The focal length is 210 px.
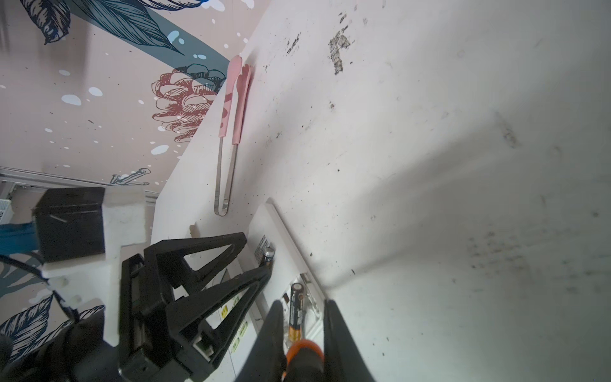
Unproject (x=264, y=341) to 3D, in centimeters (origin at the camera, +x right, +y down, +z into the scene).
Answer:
(-1.2, 4.2, 6.3)

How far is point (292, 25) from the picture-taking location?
287mm

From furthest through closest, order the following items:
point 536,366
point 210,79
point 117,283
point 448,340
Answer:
point 210,79 → point 117,283 → point 448,340 → point 536,366

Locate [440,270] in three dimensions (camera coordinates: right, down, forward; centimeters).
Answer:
(7.5, 4.3, 11.8)

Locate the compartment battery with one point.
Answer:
(296, 310)

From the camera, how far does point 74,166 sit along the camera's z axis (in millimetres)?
646

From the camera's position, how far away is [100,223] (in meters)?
0.12

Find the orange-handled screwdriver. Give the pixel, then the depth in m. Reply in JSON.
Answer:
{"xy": [302, 350], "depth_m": 0.066}

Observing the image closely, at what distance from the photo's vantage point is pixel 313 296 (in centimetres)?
16.9

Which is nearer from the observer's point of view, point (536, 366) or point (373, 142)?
point (536, 366)

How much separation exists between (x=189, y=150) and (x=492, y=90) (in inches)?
24.04

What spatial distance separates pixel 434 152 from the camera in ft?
0.43

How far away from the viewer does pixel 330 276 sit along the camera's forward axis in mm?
169

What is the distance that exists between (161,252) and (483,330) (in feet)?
0.75

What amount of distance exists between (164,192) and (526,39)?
2.781 feet

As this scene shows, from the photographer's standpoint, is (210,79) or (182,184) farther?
(182,184)

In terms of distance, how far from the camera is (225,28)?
41.3 cm

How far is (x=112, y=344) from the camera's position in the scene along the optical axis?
136 mm

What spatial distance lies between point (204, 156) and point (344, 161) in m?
0.39
